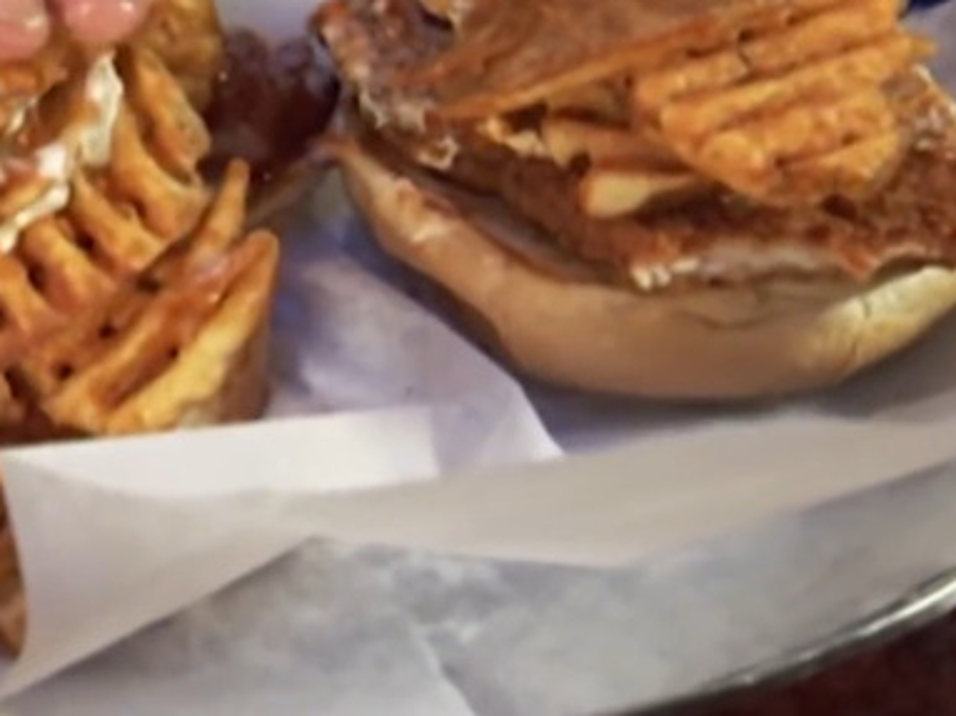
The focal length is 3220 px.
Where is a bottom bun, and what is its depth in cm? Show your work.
Location: (642, 325)
Edge pixels: (378, 240), (922, 335)
Apparent size = √((922 - 378)² + (335 - 240)²) = 552 px
True size ≈ 9.0 cm
Distance from the camera = focal length × true size / apparent size = 3220 × 9.0 / 552 = 52.5 cm
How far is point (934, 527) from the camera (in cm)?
50.0
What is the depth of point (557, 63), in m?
0.51
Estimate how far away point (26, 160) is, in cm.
50.9
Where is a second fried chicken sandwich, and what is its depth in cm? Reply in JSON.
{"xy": [675, 143], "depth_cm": 50.1}
